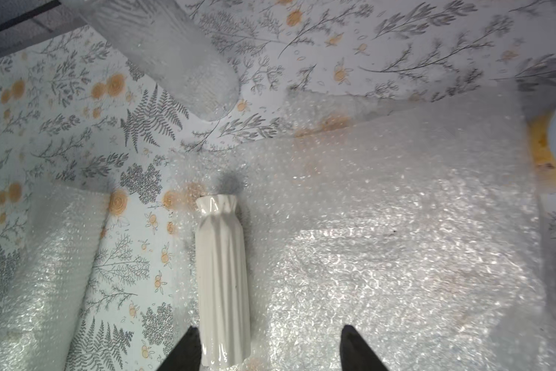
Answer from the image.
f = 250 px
my fingertips and the white vase @ (220, 263), less than 0.1 m apart? Yes or no?

no

Is the bubble wrap @ (24, 364) on the left or right of the gripper as seen in the photo?

left

Does the TCP fall short of the bubble wrap @ (24, 364) after 0.35 m along its heading? Yes or no?

no

